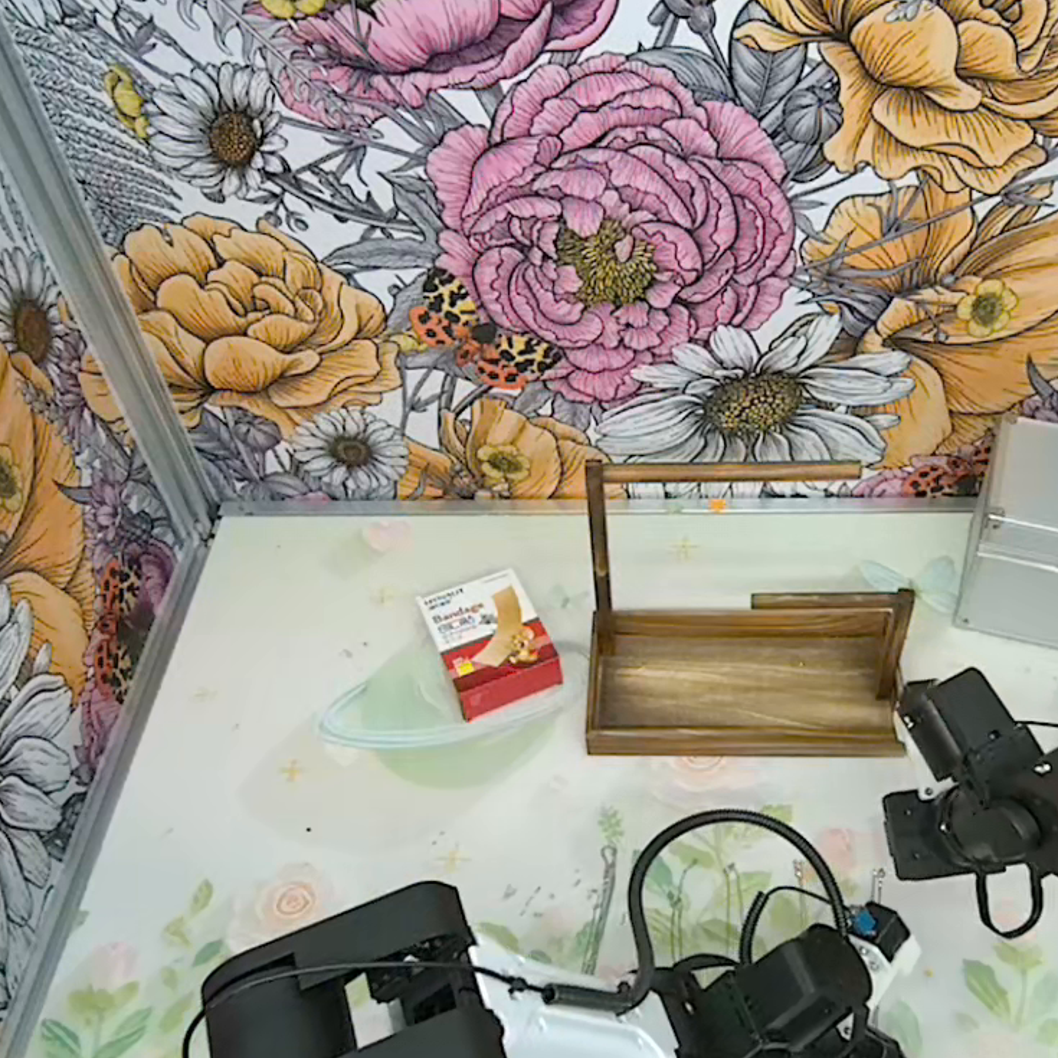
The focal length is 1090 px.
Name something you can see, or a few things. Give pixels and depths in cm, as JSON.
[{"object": "red white small box", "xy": [497, 654], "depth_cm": 105.7}]
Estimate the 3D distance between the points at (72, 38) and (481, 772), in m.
0.701
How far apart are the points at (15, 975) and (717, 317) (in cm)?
87.1
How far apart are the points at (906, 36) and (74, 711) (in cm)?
95.2
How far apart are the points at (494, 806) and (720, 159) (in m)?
0.619
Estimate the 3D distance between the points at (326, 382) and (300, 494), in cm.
17.2
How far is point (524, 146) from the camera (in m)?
0.957
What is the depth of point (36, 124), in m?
0.923
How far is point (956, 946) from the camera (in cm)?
92.5
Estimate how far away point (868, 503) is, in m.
1.299
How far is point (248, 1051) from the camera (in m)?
0.479
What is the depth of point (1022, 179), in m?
0.984
